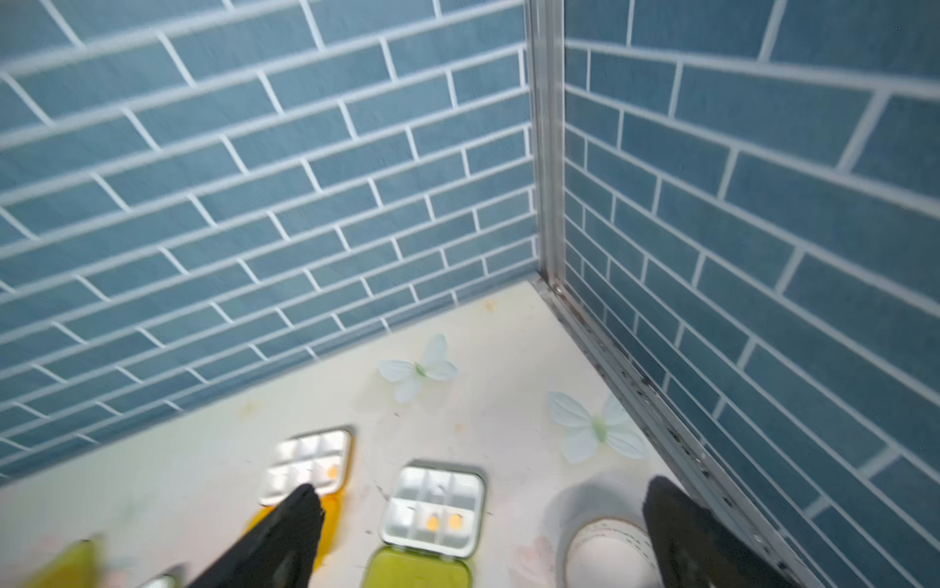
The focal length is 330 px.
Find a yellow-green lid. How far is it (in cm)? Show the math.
Location: (396, 568)
Edge pixels: (368, 567), (466, 567)
Apparent span = 466 − 368 = 98 px
True span ≈ 9.3 cm
Depth = focal length × true span ÷ apparent span = 330 × 9.3 ÷ 98 = 31.3 cm
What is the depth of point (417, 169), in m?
0.428
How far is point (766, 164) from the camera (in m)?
0.224
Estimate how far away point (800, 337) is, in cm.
24.2
